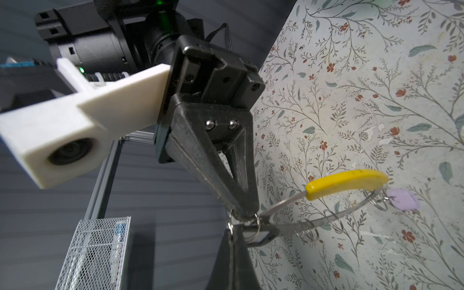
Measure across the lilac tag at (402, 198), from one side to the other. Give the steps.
True size: about 2.9 cm
Edge pixels: (402, 189), (403, 210)
Size in pixels = sqrt((403 - 402)^2 + (210 - 189)^2) = 21 px
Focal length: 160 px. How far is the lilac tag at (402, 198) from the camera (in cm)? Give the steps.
Distance from the camera = focal length * true size / size in pixels = 160 * 2.9 / 21 = 22.1 cm
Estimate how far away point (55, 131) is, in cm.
6.8
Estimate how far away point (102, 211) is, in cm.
51.8
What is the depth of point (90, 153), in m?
0.089
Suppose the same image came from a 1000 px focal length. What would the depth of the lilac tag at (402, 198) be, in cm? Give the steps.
Distance from the camera = focal length * true size / size in pixels = 1000 * 2.9 / 21 = 138.1 cm
